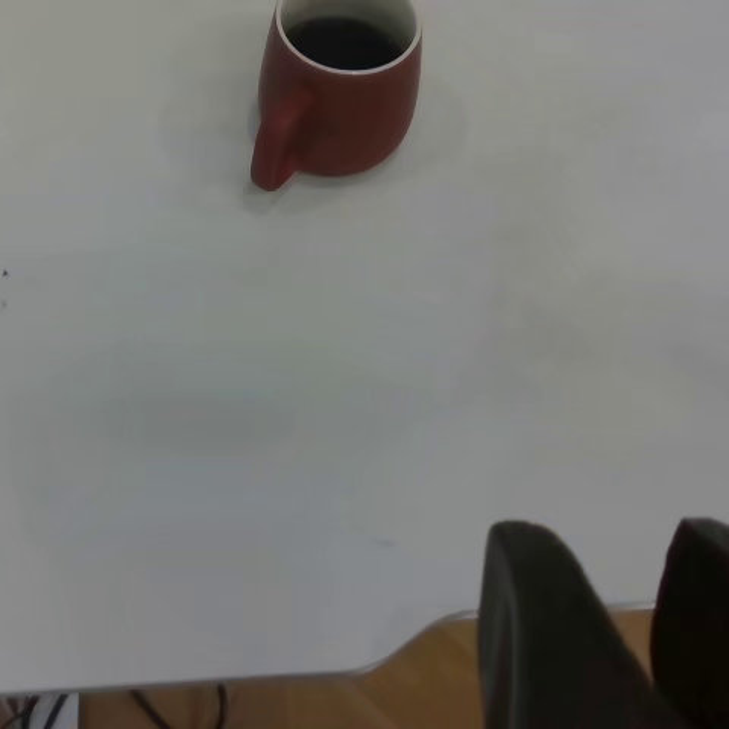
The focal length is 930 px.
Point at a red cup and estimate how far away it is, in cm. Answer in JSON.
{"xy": [343, 93], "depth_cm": 50.1}
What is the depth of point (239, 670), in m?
0.448
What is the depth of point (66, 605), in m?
0.460
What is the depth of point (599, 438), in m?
0.498
